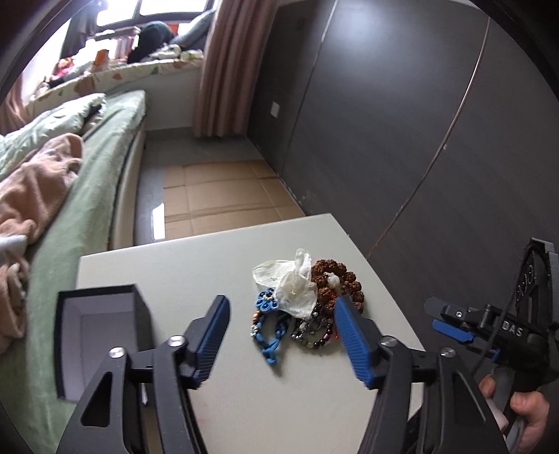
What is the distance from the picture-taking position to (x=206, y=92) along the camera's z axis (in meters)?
1.109

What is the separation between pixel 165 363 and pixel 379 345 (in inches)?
3.22

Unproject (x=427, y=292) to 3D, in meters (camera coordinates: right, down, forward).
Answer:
(0.461, 0.157, 0.550)

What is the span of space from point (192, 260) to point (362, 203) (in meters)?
0.659

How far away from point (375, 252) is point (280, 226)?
1.715ft

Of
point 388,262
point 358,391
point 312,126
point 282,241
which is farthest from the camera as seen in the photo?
point 312,126

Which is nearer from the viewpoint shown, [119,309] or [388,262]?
[119,309]

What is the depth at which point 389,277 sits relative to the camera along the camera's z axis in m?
0.688

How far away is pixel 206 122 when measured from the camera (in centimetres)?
130.9

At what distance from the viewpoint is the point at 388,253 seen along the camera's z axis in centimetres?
68.1

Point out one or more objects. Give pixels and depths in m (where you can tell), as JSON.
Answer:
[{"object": "brown bead bracelet", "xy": [344, 279]}, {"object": "dark bead bracelet", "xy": [314, 334]}, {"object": "dark wall panel", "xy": [402, 122], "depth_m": 0.516}, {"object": "open black box", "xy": [98, 332]}, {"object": "white table", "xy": [210, 265], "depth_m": 0.272}, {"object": "pink blanket", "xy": [31, 189]}]

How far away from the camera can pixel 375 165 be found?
2.162 ft

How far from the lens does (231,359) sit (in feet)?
0.659

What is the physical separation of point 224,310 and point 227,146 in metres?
1.575

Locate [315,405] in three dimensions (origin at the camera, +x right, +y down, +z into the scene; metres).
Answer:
(0.037, 0.176, 0.181)

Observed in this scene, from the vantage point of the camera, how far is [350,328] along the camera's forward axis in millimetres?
90

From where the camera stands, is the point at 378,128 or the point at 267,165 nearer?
the point at 378,128

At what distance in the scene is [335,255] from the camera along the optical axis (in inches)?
13.14
